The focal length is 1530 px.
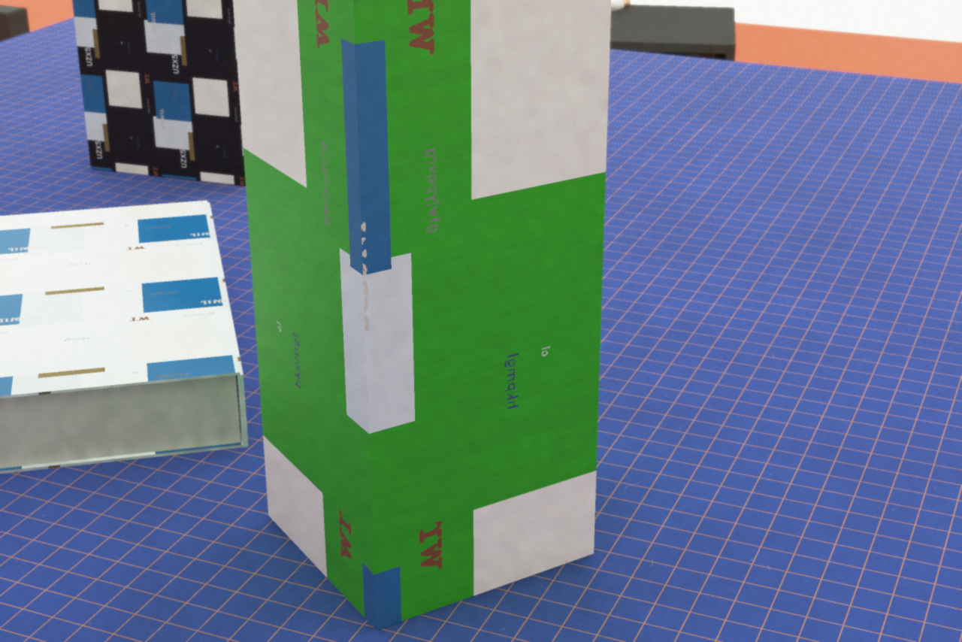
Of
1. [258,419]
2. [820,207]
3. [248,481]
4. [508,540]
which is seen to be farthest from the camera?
[820,207]

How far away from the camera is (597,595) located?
1.488 ft

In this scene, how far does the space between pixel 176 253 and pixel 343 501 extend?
0.737 ft

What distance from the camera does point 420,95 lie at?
1.254 ft

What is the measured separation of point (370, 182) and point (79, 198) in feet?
1.426

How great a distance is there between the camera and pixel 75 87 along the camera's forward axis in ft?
3.193

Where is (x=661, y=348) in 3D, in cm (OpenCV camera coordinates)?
(7.2, 1.1, 61.2)

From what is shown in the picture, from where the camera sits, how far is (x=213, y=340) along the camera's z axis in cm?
54.9

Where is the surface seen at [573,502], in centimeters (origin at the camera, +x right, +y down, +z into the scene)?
(2.8, 5.5, 46.0)

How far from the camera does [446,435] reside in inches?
16.73

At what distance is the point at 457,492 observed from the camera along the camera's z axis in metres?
0.434

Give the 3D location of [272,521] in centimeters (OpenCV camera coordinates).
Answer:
(-6.7, 6.5, 49.2)

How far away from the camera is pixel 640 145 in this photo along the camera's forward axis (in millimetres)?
858

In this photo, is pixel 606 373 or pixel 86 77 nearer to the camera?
pixel 606 373

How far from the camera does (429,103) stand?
15.13 inches

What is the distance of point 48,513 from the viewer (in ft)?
1.631

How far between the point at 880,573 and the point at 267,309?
7.94 inches

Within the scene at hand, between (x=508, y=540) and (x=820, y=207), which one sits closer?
(x=508, y=540)

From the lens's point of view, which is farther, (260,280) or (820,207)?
(820,207)

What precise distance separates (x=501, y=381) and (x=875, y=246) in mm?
341

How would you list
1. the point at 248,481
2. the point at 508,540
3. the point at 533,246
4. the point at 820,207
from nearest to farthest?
the point at 533,246, the point at 508,540, the point at 248,481, the point at 820,207

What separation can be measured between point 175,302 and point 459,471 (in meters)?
0.192

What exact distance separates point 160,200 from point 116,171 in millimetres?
54
